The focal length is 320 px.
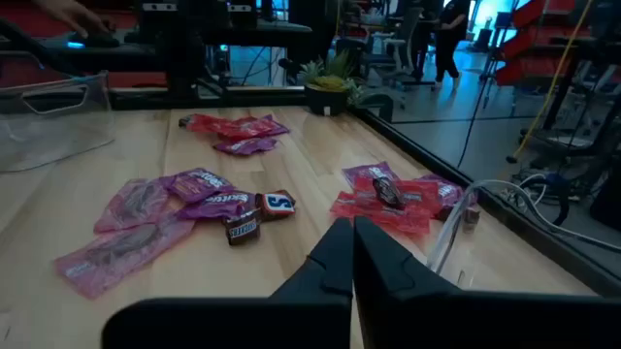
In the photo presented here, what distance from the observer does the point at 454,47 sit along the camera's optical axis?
12.973 ft

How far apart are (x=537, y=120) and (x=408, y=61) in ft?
5.49

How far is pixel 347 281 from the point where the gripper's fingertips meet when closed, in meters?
0.04

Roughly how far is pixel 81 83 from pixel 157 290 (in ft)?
1.10

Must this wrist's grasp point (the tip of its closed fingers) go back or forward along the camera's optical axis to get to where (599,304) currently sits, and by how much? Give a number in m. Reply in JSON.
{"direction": "back", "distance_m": 0.074}

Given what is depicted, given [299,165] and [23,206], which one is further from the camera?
[299,165]

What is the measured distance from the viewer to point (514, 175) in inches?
101.60

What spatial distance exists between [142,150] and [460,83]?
4.69 metres

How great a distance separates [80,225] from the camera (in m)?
0.32

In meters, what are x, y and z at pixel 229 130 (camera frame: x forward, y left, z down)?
(0.526, 0.140, -0.077)

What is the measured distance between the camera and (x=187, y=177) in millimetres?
391

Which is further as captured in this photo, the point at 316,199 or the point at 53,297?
the point at 316,199

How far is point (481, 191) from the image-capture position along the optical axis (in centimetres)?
40.9

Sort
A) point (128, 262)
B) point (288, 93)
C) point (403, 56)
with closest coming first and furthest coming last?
point (128, 262) → point (288, 93) → point (403, 56)

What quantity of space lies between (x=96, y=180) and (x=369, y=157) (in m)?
0.38

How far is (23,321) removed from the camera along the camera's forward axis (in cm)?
22.5

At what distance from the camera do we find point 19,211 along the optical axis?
12.98 inches

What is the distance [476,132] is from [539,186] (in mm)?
1212

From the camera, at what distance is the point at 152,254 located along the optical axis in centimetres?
29.0

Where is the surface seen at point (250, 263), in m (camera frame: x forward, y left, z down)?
(0.290, 0.058, 0.080)

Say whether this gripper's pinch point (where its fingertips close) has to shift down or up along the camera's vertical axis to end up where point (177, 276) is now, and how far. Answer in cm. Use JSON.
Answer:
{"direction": "down", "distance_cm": 6.8}

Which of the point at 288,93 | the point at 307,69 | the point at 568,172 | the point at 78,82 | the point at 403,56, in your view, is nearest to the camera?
the point at 78,82

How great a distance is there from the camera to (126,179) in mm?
400

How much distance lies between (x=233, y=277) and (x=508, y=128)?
4.08 meters

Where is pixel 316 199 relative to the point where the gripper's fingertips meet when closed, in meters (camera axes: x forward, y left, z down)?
(0.284, 0.006, 0.010)

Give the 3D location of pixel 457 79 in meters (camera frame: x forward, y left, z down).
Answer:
(4.280, -1.959, -1.313)
